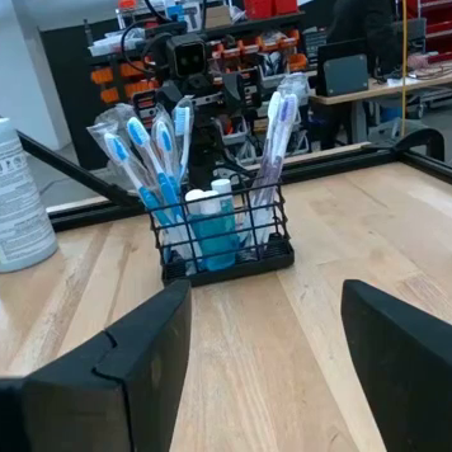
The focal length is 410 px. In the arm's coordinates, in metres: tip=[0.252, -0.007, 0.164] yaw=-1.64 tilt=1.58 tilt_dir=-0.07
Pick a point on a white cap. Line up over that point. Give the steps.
White cap: pixel (208, 206)
Going straight down, the gripper lands: below the image
Gap right in the image ≈ -0.044 m
Gap up in the image ≈ 0.332 m
Image right, in the arm's axes = (cos(yaw), sin(yaw)) = (cos(-1.64), sin(-1.64)) = (-0.069, -0.998)
Image up, in the arm's axes = (-sin(yaw), cos(yaw)) = (0.998, -0.069)
Move = gap right * image right + gap up * image up = -0.044 * (-0.069, -0.998) + 0.332 * (0.998, -0.069) = (0.334, 0.021) m
Target = tip + move = (0.252, -0.007) + (0.334, 0.021) = (0.586, 0.014) m
Distance to move = sqrt(0.334^2 + 0.021^2) = 0.335 m
Lined up before moving (within 0.02 m)? 0.335 >= 0.02, so no
